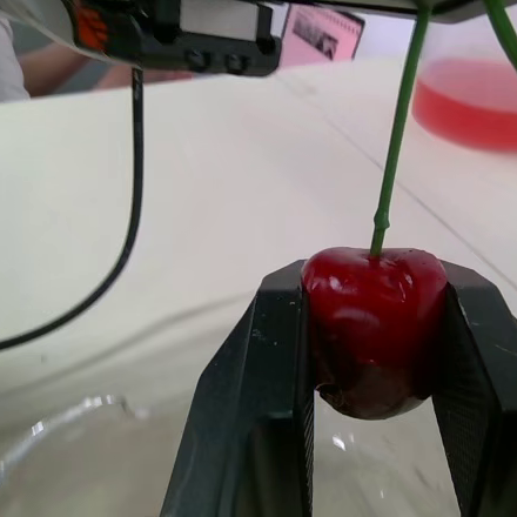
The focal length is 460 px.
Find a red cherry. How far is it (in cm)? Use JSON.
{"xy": [376, 308], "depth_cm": 7.3}
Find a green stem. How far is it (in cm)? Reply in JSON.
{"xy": [421, 28], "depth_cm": 7.5}
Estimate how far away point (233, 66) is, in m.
0.100
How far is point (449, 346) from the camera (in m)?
0.074
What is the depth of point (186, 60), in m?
0.093
